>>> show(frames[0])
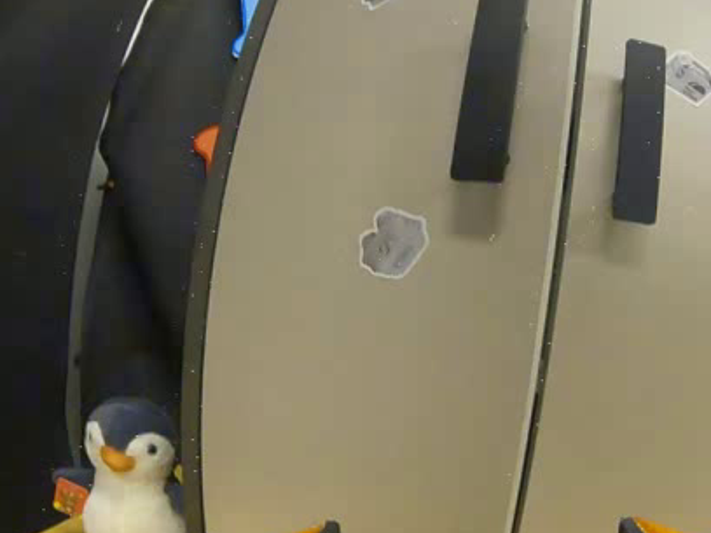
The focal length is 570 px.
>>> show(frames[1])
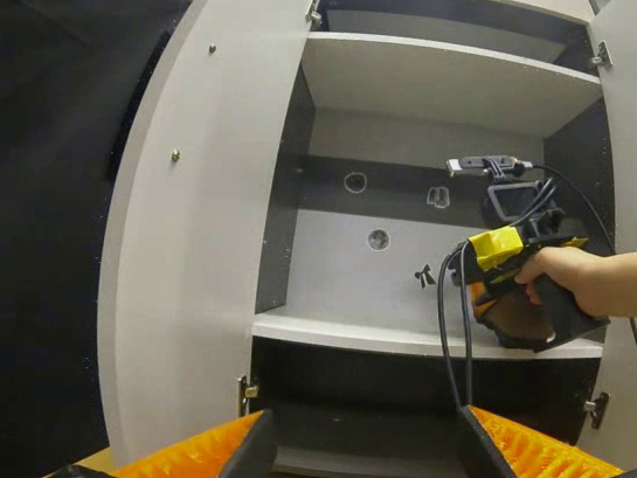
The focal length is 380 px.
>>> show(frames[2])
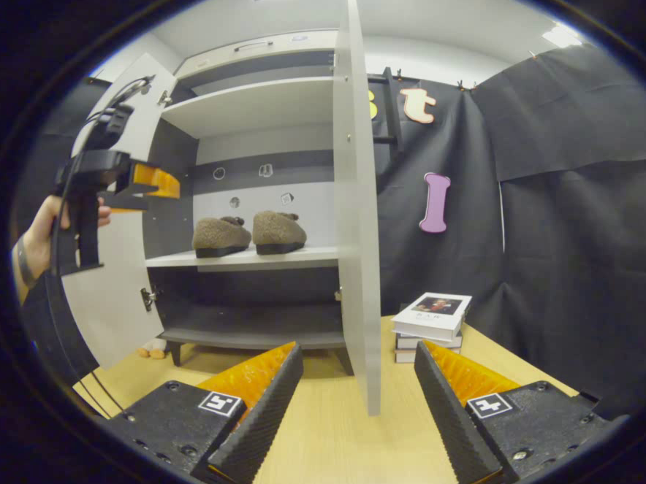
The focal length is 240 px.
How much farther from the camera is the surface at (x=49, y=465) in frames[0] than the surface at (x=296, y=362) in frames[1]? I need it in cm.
23.1 cm
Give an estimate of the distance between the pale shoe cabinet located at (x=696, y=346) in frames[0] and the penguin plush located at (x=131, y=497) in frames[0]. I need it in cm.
~51.5 cm
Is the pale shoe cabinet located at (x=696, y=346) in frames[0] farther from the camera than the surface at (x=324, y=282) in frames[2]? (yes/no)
No
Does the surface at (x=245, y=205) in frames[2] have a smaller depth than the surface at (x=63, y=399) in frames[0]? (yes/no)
Yes
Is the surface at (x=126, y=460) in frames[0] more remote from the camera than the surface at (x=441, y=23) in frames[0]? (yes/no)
Yes
